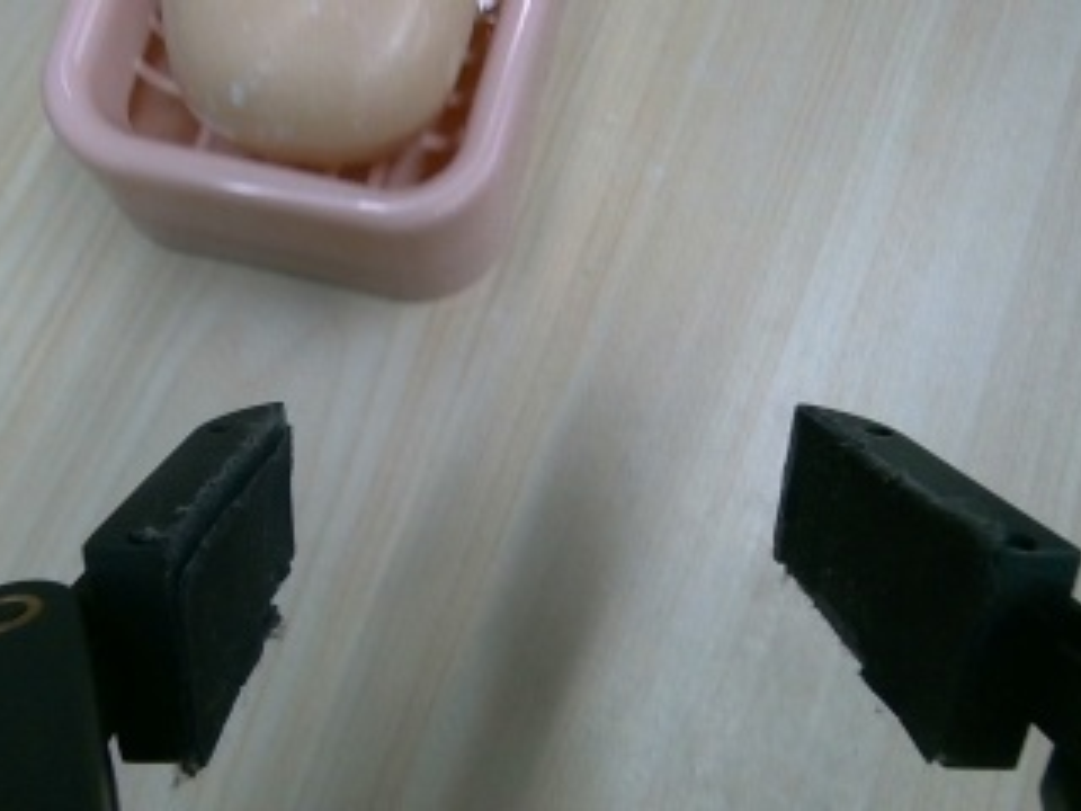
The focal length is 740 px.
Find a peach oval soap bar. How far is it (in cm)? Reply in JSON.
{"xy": [315, 79], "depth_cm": 12.1}
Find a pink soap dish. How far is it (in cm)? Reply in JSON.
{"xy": [396, 228], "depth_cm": 12.5}
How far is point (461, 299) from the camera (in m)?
0.155
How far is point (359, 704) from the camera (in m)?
0.140
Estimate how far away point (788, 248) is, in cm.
15.7
